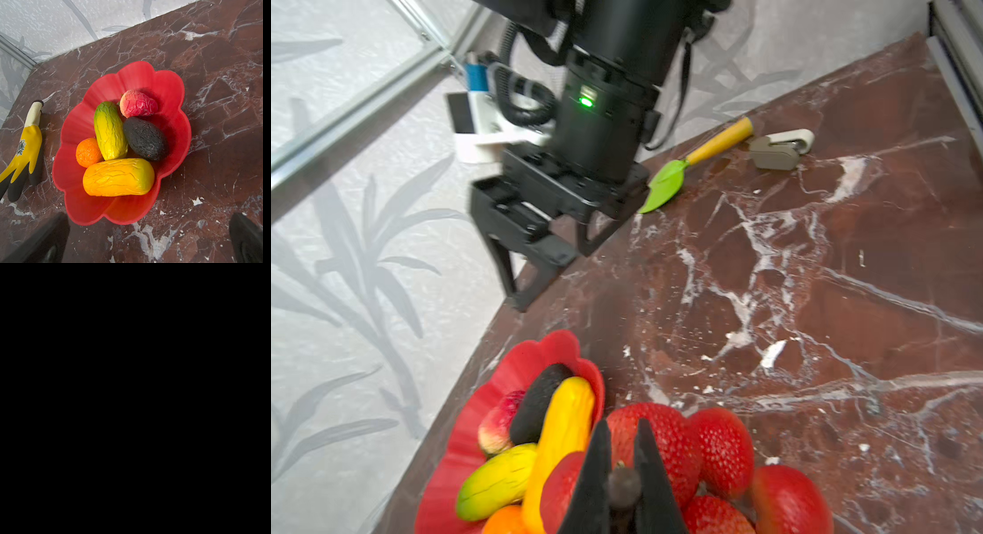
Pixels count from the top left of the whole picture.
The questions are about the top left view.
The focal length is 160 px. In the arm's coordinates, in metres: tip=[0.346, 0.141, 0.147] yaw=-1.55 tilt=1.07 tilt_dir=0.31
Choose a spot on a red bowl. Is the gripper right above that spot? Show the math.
Red bowl: pixel (147, 80)
Going straight down, the gripper lands at: (198, 223)
Error right in the picture ≈ -0.047 m
Error up in the picture ≈ 0.208 m
Picture right, in the arm's axes = (cos(yaw), sin(yaw)) = (cos(-1.55), sin(-1.55)) = (0.021, -1.000)
Picture up, in the arm's axes = (-sin(yaw), cos(yaw)) = (1.000, 0.021)
Move = error right × picture right + error up × picture up = -0.047 × (0.021, -1.000) + 0.208 × (1.000, 0.021) = (0.207, 0.051) m
New position = tip + move = (0.346, 0.141) + (0.207, 0.051) = (0.553, 0.192) m
Length of the move = √(0.207² + 0.051²) = 0.213 m
Lined up (within 0.02 m)? 0.213 ≥ 0.02, so no
